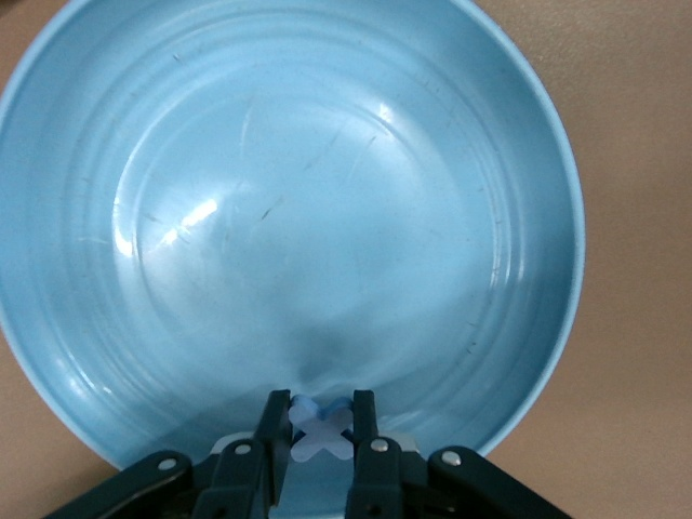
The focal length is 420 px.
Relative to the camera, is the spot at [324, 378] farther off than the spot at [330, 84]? yes
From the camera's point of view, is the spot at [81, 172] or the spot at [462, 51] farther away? spot at [81, 172]
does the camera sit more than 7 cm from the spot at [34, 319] yes
